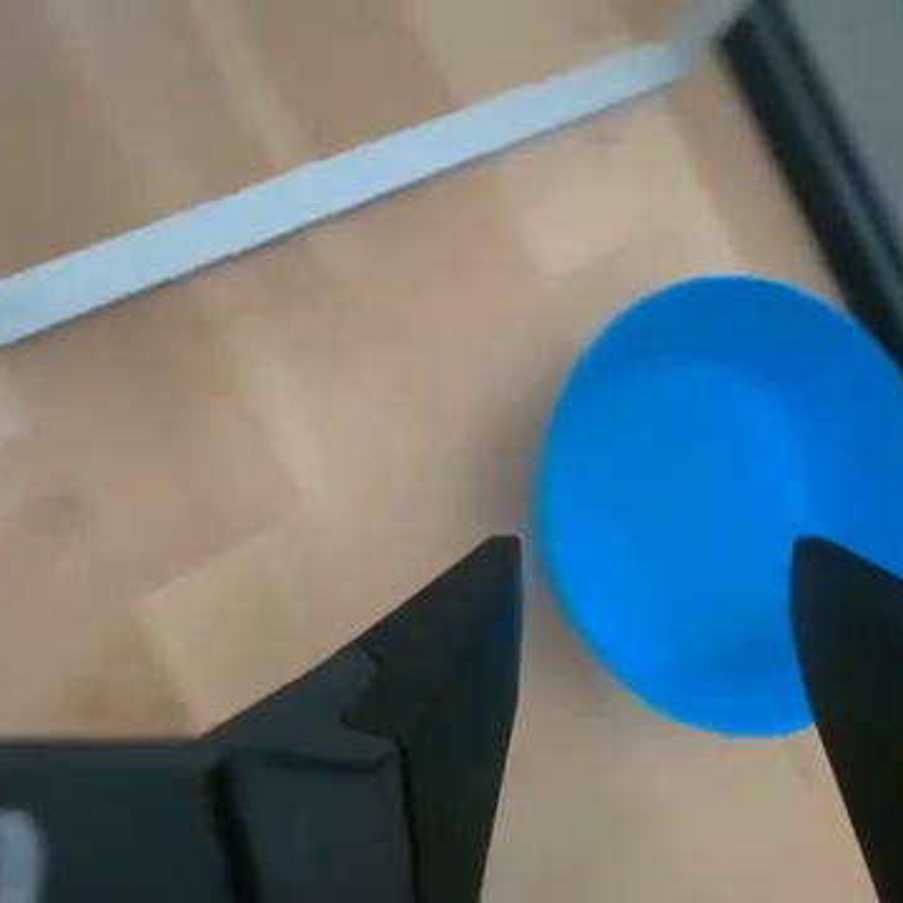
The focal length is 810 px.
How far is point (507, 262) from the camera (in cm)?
24.9
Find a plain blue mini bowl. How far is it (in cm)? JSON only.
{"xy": [736, 442], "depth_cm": 26.5}
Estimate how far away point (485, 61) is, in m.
0.26
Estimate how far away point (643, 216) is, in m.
0.27
